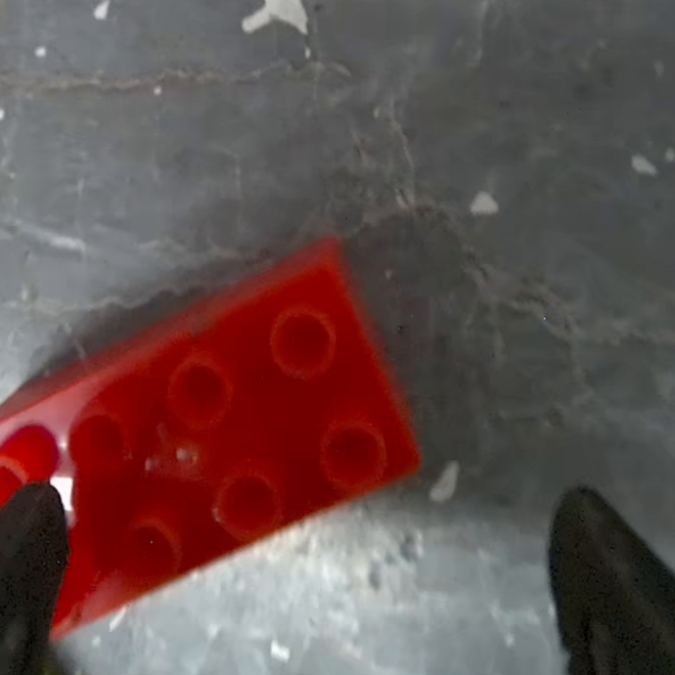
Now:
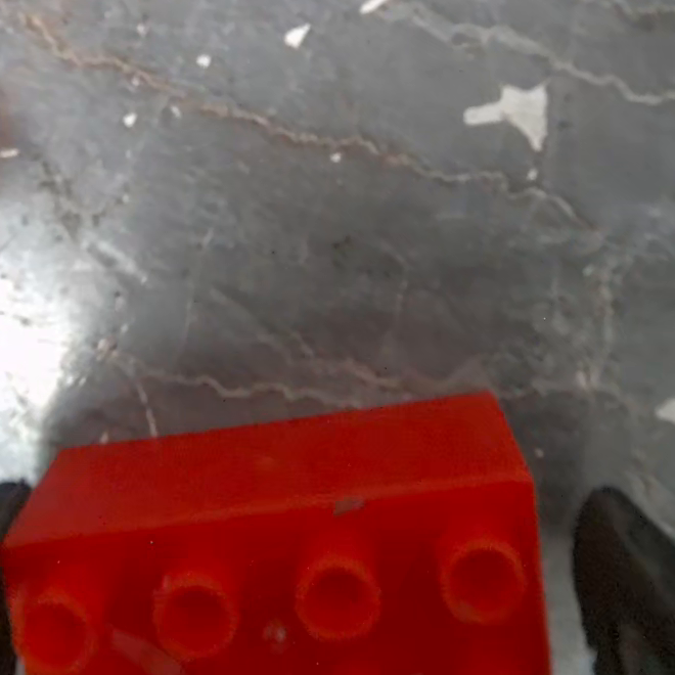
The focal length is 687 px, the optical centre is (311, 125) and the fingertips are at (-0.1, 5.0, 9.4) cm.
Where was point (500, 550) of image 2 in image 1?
[311, 314]
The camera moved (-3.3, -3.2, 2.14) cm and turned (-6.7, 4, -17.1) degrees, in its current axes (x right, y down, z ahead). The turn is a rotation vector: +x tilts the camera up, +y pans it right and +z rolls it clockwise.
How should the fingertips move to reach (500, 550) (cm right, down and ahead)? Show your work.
Same point in image 1: (311, 314)
Lens distortion: small
Corrected for the turn = (311, 314) rotated by (6.7, -4, 17.1) degrees = (221, 217)
Disparity in y = 217 - 550 = -333 px
Pixels from centre = 217 - 125 = 92 px
Depth = (focal length · move down - pixels from centre · move ahead) / disparity = (687 · (-3.2) - 92 · 2.14) / (-333) = (-2198.4 - 196.88) / (-333) = -2395.28 / (-333) = 7.2 cm
Right of the camera ≈ 2.0 cm
Down from the camera ≈ 4.2 cm
From the fingertips = (right, down, depth) - fingertips = (2.0, 4.2, 7.2) - (-0.1, 5.0, 9.4) = (2.1, -0.8, -2.2) cm
Between the fingers? maybe
